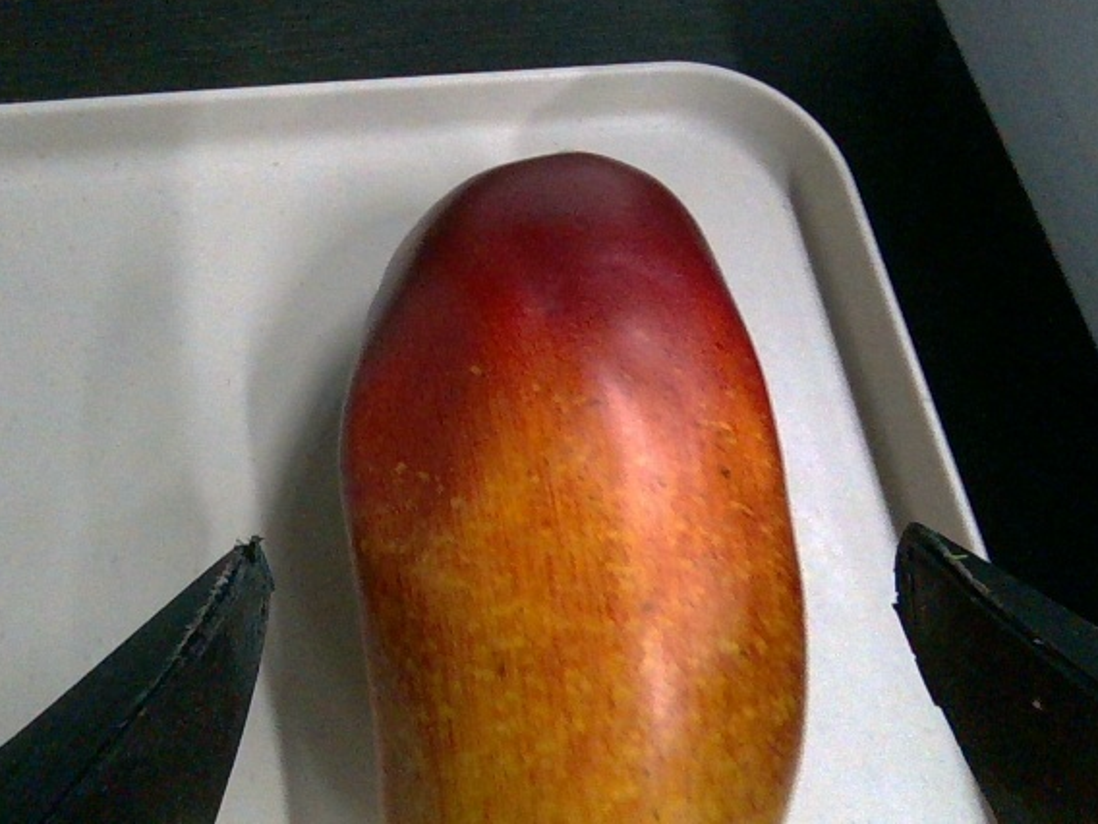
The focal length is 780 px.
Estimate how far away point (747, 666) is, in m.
0.08
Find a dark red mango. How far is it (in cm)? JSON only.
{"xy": [569, 478], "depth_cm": 8.4}
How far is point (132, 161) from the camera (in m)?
0.16
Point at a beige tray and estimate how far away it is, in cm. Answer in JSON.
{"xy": [68, 283], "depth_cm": 15.1}
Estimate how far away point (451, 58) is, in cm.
17.7
